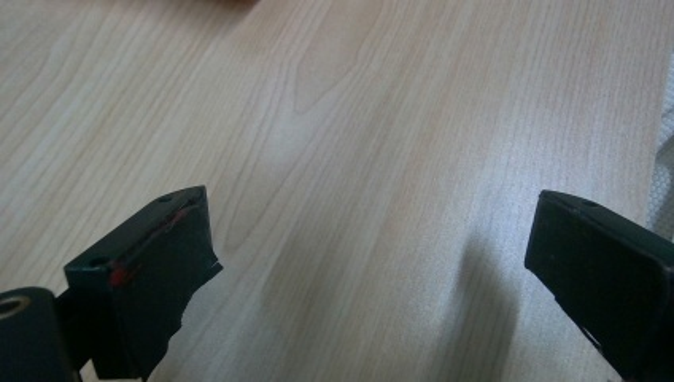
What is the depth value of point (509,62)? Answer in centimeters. 14.0 centimeters.
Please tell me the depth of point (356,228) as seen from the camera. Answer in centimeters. 12.3 centimeters.
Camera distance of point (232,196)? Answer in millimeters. 131 millimeters.
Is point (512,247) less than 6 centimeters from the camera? No.
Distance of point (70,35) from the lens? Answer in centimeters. 16.9 centimeters.
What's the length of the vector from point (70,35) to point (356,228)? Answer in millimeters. 172 millimeters.
